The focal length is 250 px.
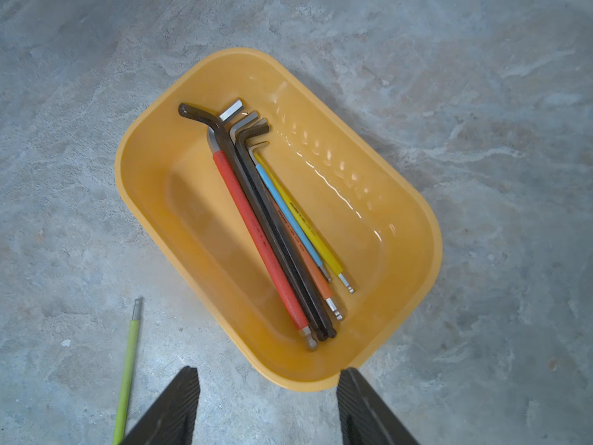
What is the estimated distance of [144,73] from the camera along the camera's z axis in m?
0.290

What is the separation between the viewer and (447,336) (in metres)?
0.238

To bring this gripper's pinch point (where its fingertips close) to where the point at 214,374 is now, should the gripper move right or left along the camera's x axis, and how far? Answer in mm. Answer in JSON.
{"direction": "left", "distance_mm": 68}

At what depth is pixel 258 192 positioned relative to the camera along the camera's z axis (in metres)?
0.241

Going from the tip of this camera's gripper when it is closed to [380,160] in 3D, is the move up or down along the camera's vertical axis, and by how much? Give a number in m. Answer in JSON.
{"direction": "up", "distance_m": 0.097}

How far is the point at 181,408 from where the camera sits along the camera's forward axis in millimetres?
66

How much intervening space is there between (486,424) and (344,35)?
385 mm

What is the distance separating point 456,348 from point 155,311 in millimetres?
284

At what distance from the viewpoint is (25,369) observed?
21.6 cm

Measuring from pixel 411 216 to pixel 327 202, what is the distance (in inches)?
3.15

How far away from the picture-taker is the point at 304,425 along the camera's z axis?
0.713ft

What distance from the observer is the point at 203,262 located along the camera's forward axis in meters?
0.224

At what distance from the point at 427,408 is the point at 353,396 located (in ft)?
0.657

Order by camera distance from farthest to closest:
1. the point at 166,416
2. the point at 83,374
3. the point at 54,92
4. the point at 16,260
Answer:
the point at 54,92 > the point at 16,260 > the point at 83,374 > the point at 166,416

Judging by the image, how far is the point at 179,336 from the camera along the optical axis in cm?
22.9

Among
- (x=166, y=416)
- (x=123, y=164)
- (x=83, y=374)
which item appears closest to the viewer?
(x=166, y=416)

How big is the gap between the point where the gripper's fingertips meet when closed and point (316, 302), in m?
0.132

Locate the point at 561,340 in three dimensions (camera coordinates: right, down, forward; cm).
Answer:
(22.9, 9.6, 24.1)

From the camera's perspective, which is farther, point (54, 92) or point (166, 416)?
point (54, 92)

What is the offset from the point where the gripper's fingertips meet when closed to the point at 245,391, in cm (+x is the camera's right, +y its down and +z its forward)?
(-3.7, 9.2, 12.8)

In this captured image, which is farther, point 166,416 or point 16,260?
point 16,260

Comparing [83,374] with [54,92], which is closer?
[83,374]

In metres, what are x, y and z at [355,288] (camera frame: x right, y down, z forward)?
(0.054, 0.058, 0.239)

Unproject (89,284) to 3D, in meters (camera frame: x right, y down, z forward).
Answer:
(-0.216, 0.060, 0.236)

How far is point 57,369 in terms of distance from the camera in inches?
8.56

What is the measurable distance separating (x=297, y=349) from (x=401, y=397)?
9.9 centimetres

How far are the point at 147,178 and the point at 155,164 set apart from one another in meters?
0.018
